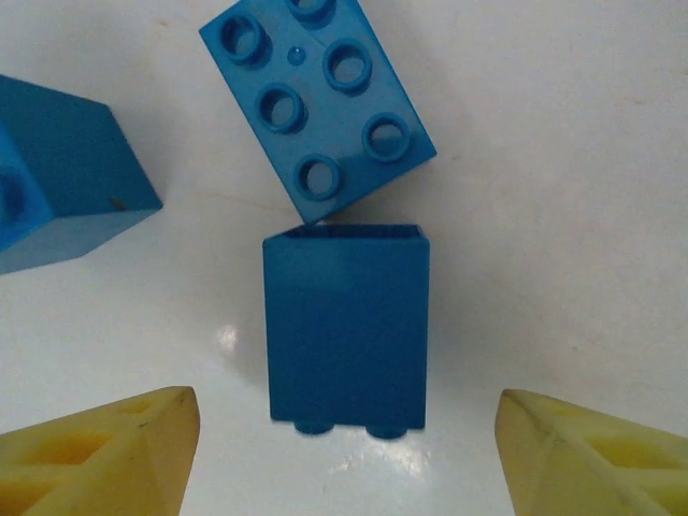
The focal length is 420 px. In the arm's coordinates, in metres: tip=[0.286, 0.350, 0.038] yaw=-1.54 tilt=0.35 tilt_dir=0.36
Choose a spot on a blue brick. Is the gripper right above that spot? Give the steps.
Blue brick: at (75, 187)
Where the gripper would land: (348, 409)
Offset right in the picture ≈ -0.056 m
Offset up in the picture ≈ 0.048 m
Picture right, in the arm's axes = (cos(yaw), sin(yaw)) = (cos(-1.54), sin(-1.54)) = (0.031, -1.000)
Picture up, in the arm's axes = (-sin(yaw), cos(yaw)) = (1.000, 0.031)
Move = offset right × picture right + offset up × picture up = -0.056 × (0.031, -1.000) + 0.048 × (1.000, 0.031) = (0.046, 0.057) m
Target = tip + move = (0.286, 0.350) + (0.046, 0.057) = (0.332, 0.407) m
Distance to move = √(0.046² + 0.057²) = 0.073 m
Lined up (within 0.02 m)? 0.073 ≥ 0.02, so no
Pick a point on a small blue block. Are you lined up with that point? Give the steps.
Small blue block: at (309, 74)
Where the gripper would land: (348, 409)
Offset right in the picture ≈ -0.008 m
Offset up in the picture ≈ 0.071 m
Picture right, in the arm's axes = (cos(yaw), sin(yaw)) = (cos(-1.54), sin(-1.54)) = (0.031, -1.000)
Picture up, in the arm's axes = (-sin(yaw), cos(yaw)) = (1.000, 0.031)
Move = offset right × picture right + offset up × picture up = -0.008 × (0.031, -1.000) + 0.071 × (1.000, 0.031) = (0.071, 0.010) m
Target = tip + move = (0.286, 0.350) + (0.071, 0.010) = (0.357, 0.360) m
Distance to move = √(0.071² + 0.010²) = 0.072 m
Lined up (within 0.02 m)? 0.072 ≥ 0.02, so no
